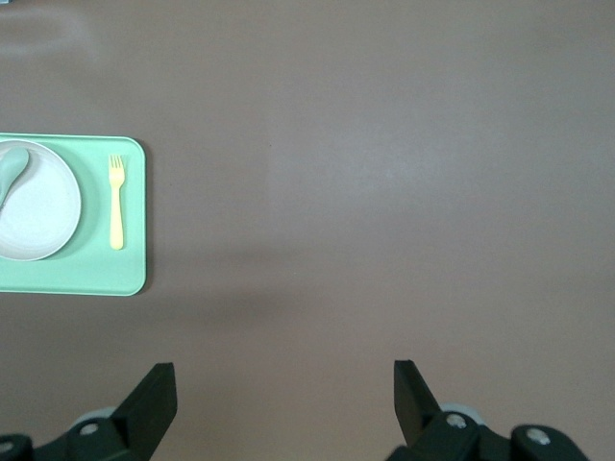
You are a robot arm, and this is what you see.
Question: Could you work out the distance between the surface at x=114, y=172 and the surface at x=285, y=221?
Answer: roughly 295 mm

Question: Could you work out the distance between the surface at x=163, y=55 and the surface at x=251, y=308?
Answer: roughly 444 mm

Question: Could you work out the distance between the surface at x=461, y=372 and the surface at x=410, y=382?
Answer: roughly 594 mm

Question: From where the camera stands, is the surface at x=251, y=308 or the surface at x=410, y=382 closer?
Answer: The surface at x=410, y=382 is nearer.

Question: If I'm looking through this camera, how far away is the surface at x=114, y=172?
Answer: Around 614 mm.

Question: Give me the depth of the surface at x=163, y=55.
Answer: I'd say 603 mm.

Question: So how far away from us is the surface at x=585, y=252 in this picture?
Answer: It's about 622 mm away.

